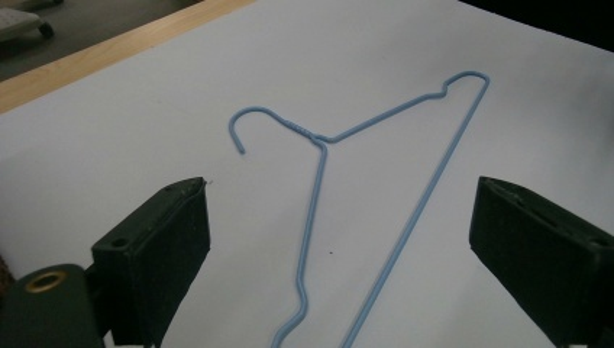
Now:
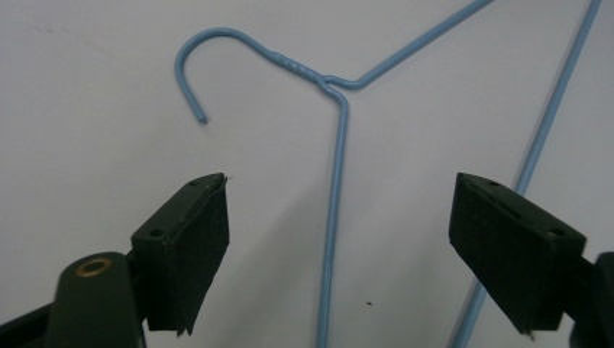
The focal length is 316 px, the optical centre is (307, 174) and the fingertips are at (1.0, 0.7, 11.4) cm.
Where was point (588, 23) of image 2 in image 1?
[467, 121]
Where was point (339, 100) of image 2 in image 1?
[322, 147]
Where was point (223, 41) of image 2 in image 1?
[257, 113]
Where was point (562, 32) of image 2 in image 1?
[453, 124]
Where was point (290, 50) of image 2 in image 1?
[296, 120]
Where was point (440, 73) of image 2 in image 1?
[383, 138]
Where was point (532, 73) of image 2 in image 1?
[435, 142]
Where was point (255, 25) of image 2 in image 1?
[277, 107]
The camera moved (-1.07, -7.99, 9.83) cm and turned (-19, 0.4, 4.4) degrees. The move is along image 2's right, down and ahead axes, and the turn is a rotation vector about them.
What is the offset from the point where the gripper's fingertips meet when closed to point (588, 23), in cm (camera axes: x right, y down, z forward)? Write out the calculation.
In image 1: (467, 121)
Lens distortion: small
Without the rotation = (467, 121) rotated by (19, -0.4, -4.4) degrees = (475, -12)
Disparity in x = 475 − 588 = -113 px
Pixels from centre = 475 − 307 = 168 px
Depth = (focal length × move right − pixels from centre × move ahead) ÷ disparity = (316 × (-1.07) − 168 × 9.83) ÷ (-113) = (-338.12 − 1651.44) ÷ (-113) = -1989.56 ÷ (-113) = 17.6 cm
Right of the camera = (x − centre x) × depth ÷ focal length = (588 − 307) × 17.6 ÷ 316 = 15.7 cm
Down from the camera = (y − centre y) × depth ÷ focal length = (23 − 174) × 17.6 ÷ 316 = -8.4 cm
Offset = (right, down, depth) − fingertips = (15.7, -8.4, 17.6) − (1.0, 0.7, 11.4) = (14.7, -9.1, 6.2) cm
Between the fingers? no
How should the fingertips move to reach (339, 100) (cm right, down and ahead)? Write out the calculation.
In image 1: (322, 147)
Lens distortion: small
Without the rotation = (322, 147) rotated by (19, -0.4, -4.4) degrees = (314, 33)
Disparity in y = 33 − 100 = -67 px
Pixels from centre = 33 − 174 = -141 px
Depth = (focal length × move down − pixels from centre × move ahead) ÷ disparity = (316 × (-7.99) − (-141) × 9.83) ÷ (-67) = (-2524.84 − (-1386.03)) ÷ (-67) = -1138.81 ÷ (-67) = 17.0 cm
Right of the camera = (x − centre x) × depth ÷ focal length = (339 − 307) × 17.0 ÷ 316 = 1.7 cm
Down from the camera = (y − centre y) × depth ÷ focal length = (100 − 174) × 17.0 ÷ 316 = -4.0 cm
Offset = (right, down, depth) − fingertips = (1.7, -4.0, 17.0) − (1.0, 0.7, 11.4) = (0.7, -4.7, 5.6) cm
Between the fingers? no
